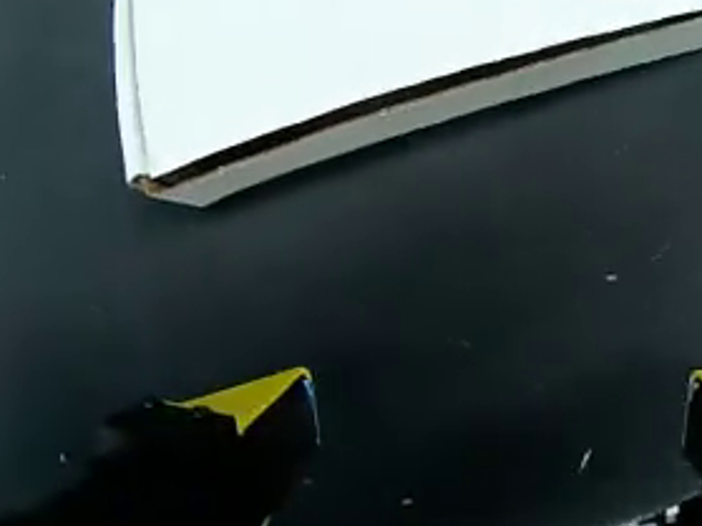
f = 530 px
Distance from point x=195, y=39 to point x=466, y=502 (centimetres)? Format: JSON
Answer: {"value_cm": 16}
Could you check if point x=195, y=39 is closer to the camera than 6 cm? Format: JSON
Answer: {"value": false}
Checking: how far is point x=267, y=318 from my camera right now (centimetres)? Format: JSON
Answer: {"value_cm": 17}
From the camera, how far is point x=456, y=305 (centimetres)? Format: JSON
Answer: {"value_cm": 16}
